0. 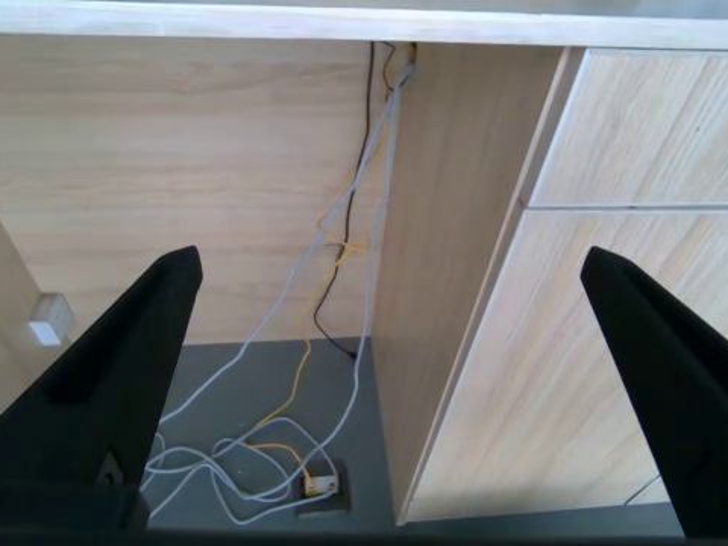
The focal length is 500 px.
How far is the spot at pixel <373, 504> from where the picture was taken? 39.9 inches
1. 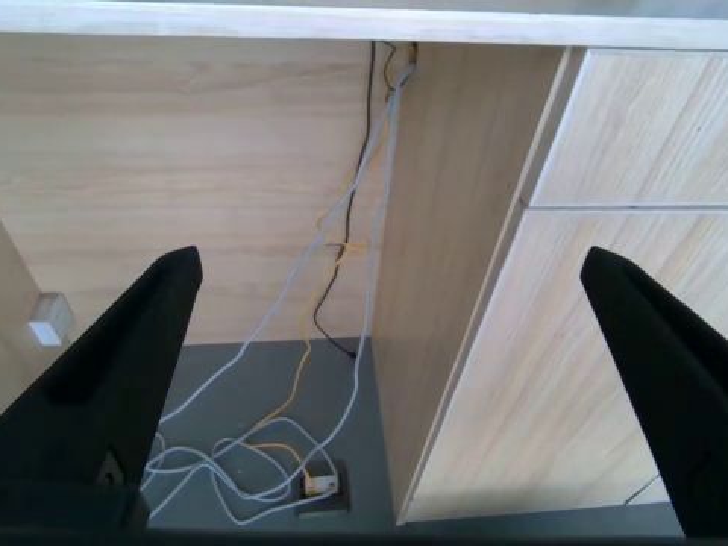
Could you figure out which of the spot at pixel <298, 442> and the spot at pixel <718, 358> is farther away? the spot at pixel <298, 442>
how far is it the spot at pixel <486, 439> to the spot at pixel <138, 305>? 26.3 inches
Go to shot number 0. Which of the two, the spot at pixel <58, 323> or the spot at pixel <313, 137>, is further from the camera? the spot at pixel <58, 323>
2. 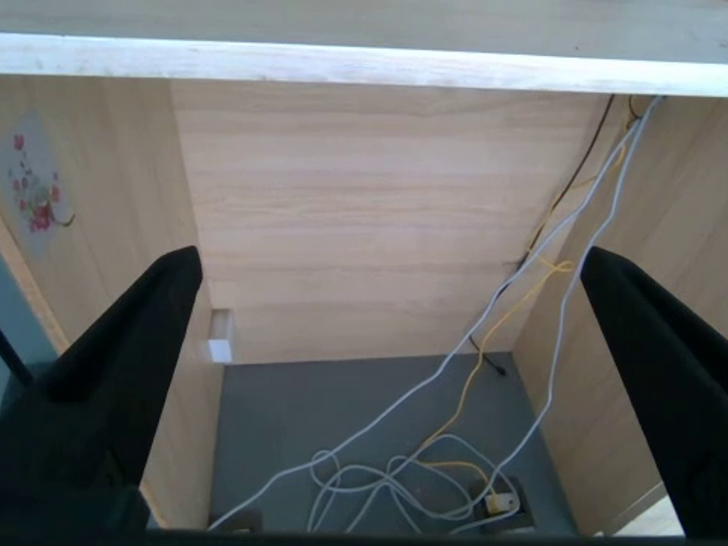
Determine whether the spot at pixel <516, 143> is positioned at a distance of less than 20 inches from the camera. no
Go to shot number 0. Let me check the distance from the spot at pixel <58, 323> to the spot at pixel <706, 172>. 43.8 inches
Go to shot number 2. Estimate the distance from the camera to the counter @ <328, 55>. 9.4 inches
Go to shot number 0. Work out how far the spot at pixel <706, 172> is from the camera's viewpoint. 15.7 inches
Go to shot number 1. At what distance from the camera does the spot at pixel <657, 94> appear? 13.7 inches
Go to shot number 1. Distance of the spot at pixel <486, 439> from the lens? 27.3 inches
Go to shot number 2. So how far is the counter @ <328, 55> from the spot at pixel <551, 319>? 38.0 inches
